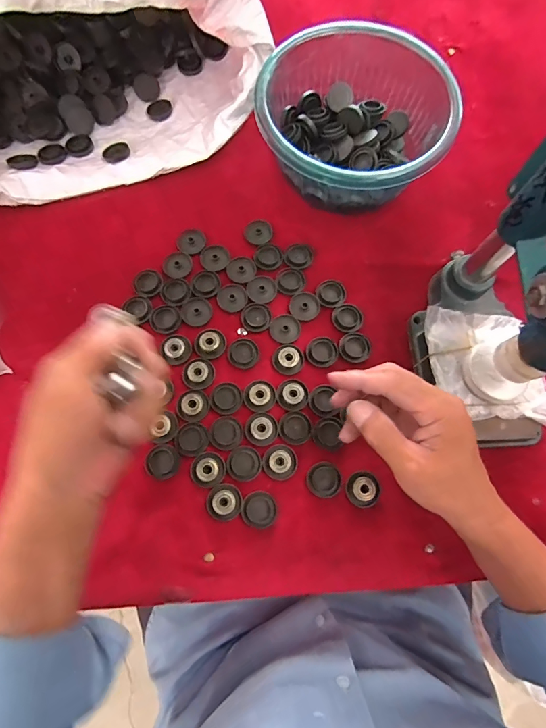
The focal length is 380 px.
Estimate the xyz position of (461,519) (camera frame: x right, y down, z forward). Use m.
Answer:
(0.136, 0.112, 0.275)

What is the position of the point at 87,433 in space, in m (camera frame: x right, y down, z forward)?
(-0.116, 0.043, 0.239)

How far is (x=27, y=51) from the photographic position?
0.460m

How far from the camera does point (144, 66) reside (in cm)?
50.0

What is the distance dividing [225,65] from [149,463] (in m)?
0.526

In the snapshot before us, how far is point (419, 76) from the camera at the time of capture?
0.435 metres

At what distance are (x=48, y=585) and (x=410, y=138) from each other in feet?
1.880

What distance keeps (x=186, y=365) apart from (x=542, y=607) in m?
0.358

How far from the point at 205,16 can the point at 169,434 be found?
0.451 metres

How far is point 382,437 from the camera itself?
27.5 centimetres

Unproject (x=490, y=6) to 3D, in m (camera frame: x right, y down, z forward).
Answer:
(0.333, -0.549, 0.586)

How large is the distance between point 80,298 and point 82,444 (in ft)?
0.797

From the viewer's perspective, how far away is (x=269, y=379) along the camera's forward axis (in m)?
0.404

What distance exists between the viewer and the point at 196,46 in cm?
50.7

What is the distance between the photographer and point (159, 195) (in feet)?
1.523

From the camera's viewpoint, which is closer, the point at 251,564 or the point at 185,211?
the point at 251,564

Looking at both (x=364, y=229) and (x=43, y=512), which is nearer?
(x=43, y=512)

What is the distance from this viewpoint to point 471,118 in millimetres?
505

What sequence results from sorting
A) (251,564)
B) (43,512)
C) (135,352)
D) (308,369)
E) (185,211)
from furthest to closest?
(185,211), (308,369), (251,564), (135,352), (43,512)

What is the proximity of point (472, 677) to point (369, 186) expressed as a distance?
1.804 ft

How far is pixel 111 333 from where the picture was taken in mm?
260

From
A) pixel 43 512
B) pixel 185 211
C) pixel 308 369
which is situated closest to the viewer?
pixel 43 512

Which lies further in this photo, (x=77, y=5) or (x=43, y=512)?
(x=77, y=5)
